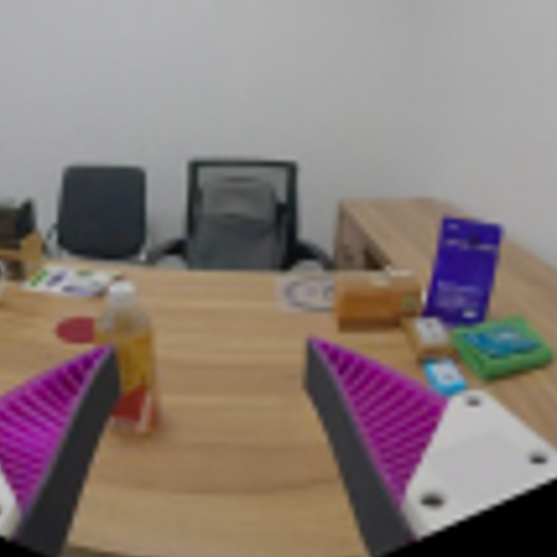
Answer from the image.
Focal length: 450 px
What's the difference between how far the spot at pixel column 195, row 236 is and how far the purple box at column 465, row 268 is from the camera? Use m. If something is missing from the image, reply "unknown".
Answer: ~0.8 m
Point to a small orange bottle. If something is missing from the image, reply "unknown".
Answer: column 137, row 372
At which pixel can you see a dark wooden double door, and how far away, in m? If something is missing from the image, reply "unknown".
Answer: unknown
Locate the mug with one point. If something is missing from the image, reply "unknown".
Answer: unknown
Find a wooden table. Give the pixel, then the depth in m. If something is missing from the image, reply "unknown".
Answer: column 205, row 486, 0.4 m
